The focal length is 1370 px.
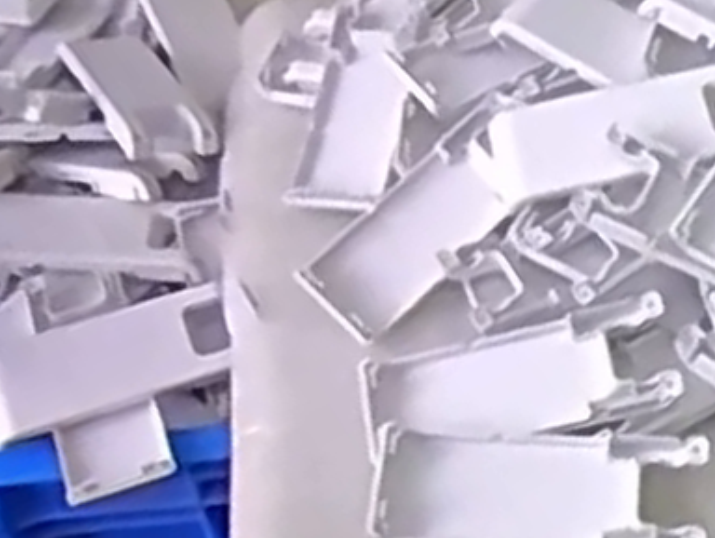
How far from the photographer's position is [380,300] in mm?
498

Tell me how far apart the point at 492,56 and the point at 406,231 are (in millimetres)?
89

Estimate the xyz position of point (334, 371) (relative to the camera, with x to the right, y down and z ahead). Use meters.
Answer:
(-0.008, 0.035, 0.478)

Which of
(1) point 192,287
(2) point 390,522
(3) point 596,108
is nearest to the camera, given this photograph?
(2) point 390,522

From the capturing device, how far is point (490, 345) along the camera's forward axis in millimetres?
472

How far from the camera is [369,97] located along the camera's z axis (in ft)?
1.82

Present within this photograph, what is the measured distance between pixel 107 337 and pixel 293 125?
0.369ft

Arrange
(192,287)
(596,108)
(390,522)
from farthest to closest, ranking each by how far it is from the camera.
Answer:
1. (192,287)
2. (596,108)
3. (390,522)

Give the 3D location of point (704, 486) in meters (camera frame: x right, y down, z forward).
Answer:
(0.110, 0.069, 0.427)

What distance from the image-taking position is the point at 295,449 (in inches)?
18.31

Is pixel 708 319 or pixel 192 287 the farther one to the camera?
pixel 192 287

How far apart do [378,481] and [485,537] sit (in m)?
0.04

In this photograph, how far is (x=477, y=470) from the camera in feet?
1.46

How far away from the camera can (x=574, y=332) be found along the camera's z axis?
463 millimetres

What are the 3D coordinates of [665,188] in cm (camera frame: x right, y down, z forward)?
(10.6, -2.8, 46.3)

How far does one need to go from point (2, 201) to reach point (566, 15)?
0.25 metres

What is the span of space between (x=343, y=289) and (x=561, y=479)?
112mm

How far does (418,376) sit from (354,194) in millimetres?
90

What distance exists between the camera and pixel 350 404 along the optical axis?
465mm

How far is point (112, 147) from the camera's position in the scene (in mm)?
607

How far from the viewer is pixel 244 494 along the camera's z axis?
0.46 metres

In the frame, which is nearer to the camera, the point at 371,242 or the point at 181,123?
the point at 371,242
